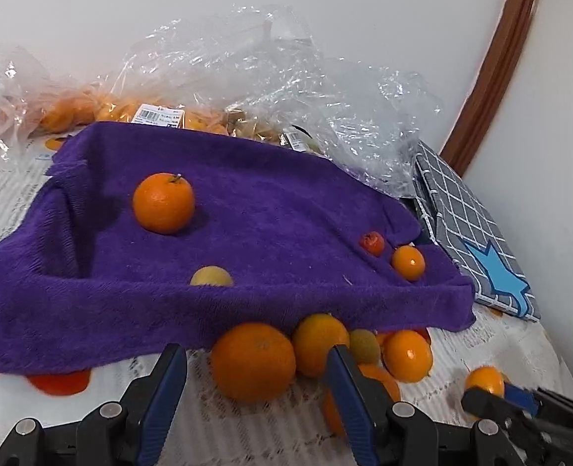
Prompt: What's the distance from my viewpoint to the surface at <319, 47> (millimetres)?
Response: 443 millimetres

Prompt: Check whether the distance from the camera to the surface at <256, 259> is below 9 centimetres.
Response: no

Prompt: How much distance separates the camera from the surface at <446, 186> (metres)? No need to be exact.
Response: 0.47 metres

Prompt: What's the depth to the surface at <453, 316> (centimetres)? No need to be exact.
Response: 24 centimetres

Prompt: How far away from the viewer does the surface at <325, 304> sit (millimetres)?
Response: 161 millimetres

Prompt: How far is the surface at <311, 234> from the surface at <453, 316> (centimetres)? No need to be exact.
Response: 15 centimetres

